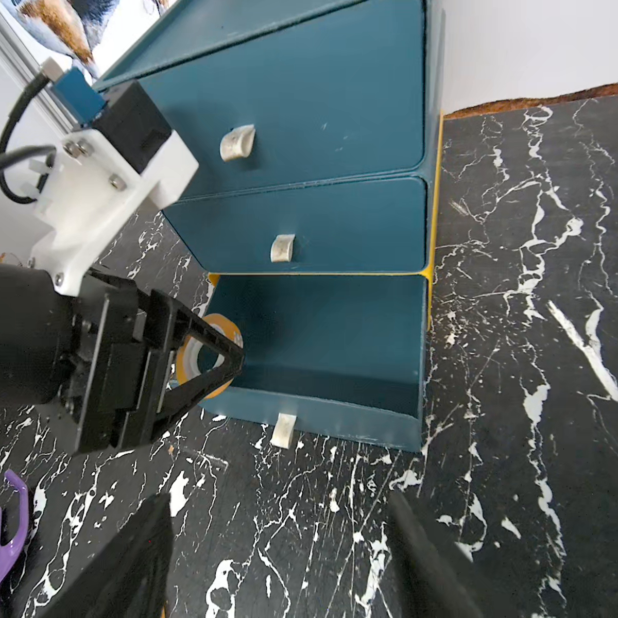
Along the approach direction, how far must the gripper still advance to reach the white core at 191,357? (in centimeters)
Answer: The remaining forward travel before the fingers are even with the white core at 191,357 is 12.1 cm.
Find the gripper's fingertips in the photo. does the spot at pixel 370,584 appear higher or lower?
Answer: The spot at pixel 370,584 is lower in the photo.
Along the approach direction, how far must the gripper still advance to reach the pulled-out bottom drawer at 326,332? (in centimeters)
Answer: The remaining forward travel before the fingers are even with the pulled-out bottom drawer at 326,332 is 21.9 cm.
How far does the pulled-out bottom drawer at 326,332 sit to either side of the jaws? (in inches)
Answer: The left/right displacement of the pulled-out bottom drawer at 326,332 relative to the tool tip is 1.6 in right.
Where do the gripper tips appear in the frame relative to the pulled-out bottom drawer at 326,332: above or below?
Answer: The gripper tips appear below the pulled-out bottom drawer at 326,332 in the frame.
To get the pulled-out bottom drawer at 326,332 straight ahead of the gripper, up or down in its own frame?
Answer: In the gripper's own frame, pointing straight at the pulled-out bottom drawer at 326,332 requires the gripper to move down.
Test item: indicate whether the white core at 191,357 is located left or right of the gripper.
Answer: To bring the tool in line with the white core at 191,357, nudge it left.
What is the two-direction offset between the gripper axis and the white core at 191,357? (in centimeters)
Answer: Aligning the claw with the white core at 191,357 in the tool frame takes 5.8 cm left and 3.3 cm down.
